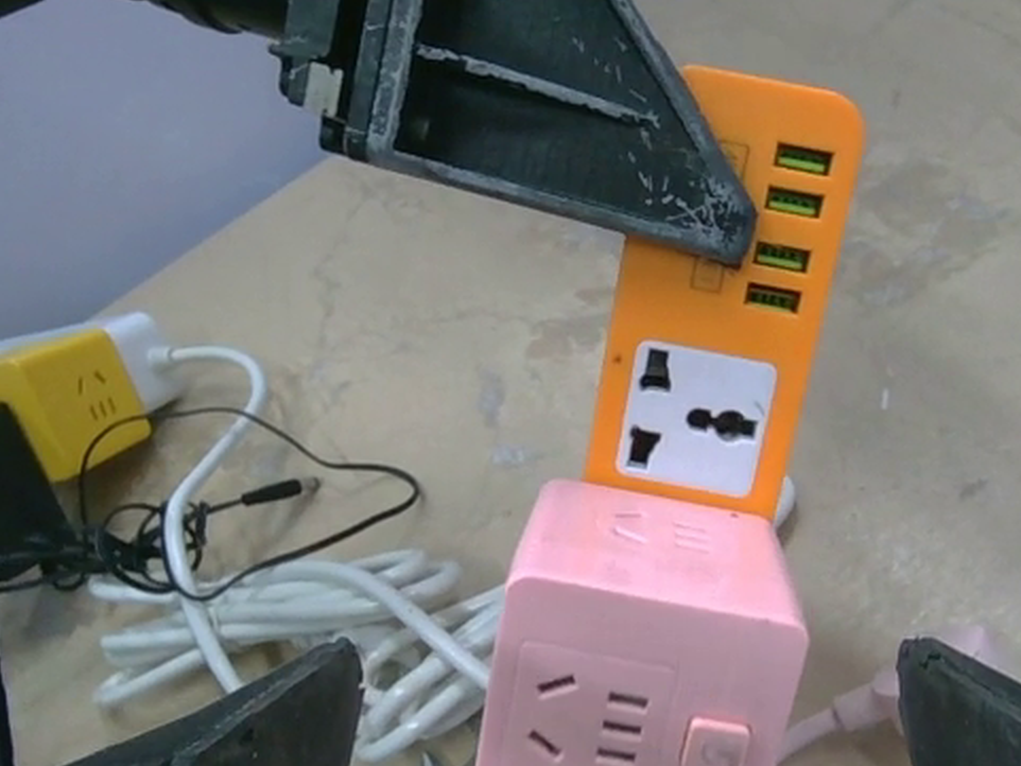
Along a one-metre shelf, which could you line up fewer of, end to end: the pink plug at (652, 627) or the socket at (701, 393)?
the pink plug
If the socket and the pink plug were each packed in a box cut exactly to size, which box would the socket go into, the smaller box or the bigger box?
the smaller box
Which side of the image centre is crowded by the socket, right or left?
right
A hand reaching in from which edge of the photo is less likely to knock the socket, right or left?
left
